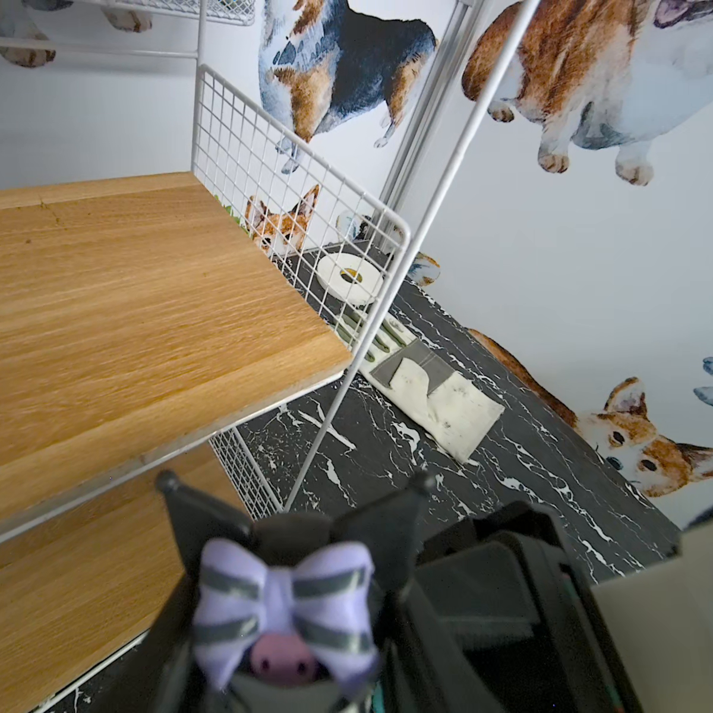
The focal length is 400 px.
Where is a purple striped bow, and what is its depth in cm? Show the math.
Location: (303, 602)
Edge pixels: (194, 614), (369, 618)
Apparent size = sqrt((369 - 194)^2 + (618 - 614)^2) = 175 px
True size: about 2.8 cm
Depth = focal length * true size / apparent size = 400 * 2.8 / 175 = 6.4 cm
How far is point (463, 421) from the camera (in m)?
0.547
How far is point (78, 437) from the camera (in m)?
0.149
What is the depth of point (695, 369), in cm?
51.3
